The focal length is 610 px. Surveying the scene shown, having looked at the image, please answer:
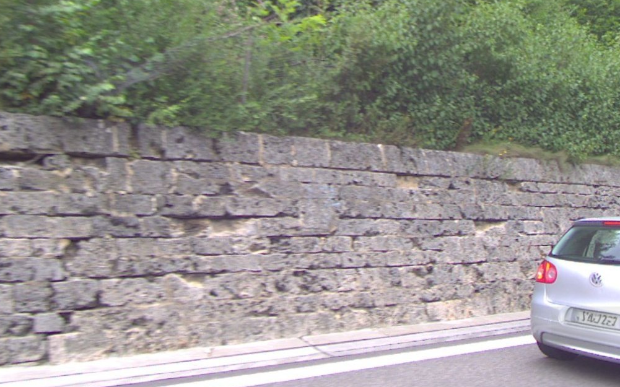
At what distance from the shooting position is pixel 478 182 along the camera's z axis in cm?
911

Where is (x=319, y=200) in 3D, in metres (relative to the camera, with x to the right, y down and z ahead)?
(0.10, 0.09, 7.37)

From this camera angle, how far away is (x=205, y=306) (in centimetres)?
618

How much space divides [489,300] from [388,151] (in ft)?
11.4

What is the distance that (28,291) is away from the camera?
531 cm

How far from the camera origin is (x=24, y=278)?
5.30 metres

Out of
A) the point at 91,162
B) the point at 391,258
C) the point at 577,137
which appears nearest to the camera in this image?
the point at 91,162

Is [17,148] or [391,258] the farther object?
[391,258]

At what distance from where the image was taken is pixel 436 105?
9.08m

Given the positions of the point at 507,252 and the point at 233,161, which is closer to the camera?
the point at 507,252

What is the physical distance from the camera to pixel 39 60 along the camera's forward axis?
19.2 ft

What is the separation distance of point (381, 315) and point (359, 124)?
2.52 metres

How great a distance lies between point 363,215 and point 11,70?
4.30m

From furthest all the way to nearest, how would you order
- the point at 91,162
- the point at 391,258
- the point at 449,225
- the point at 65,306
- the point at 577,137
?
1. the point at 577,137
2. the point at 449,225
3. the point at 391,258
4. the point at 91,162
5. the point at 65,306

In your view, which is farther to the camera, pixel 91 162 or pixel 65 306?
pixel 91 162

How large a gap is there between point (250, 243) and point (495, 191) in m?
4.30

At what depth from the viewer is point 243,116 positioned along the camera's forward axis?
7084 millimetres

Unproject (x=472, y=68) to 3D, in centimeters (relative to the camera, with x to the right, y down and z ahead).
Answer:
(247, -183, 955)

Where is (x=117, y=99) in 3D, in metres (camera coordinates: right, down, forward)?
(-1.90, -0.88, 5.90)

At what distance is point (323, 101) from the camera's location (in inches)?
323

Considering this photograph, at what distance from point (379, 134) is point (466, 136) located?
1.96m

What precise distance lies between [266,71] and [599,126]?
685cm

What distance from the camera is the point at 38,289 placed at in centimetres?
534
